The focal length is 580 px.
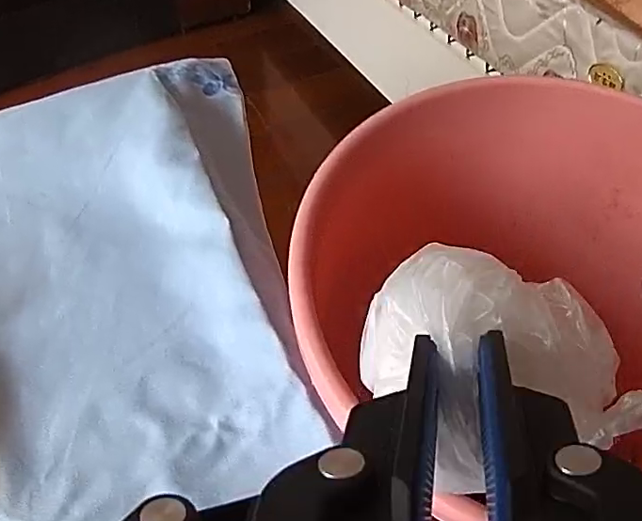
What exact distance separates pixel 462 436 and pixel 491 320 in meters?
0.027

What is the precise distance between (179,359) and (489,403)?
5.78 inches

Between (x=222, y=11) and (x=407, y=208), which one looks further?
(x=222, y=11)

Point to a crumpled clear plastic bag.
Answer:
(493, 322)

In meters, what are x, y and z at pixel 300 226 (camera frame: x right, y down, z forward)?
(-0.007, -0.012, 0.204)

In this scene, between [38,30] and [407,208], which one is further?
[38,30]

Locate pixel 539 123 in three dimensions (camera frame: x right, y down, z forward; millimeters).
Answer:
(108, -68, 270)

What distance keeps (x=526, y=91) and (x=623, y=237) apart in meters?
0.107

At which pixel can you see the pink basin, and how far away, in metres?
[559, 171], 0.287 metres

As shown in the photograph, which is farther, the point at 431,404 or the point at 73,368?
the point at 73,368

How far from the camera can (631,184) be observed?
0.905 ft

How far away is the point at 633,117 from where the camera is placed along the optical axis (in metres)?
0.252

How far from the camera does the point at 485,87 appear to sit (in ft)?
0.842

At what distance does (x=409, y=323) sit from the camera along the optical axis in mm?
123

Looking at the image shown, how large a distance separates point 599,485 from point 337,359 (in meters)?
0.118

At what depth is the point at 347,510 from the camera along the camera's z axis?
0.073 metres

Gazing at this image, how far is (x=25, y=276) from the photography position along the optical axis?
0.240 meters

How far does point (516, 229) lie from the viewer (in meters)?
0.314

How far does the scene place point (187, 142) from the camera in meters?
0.270
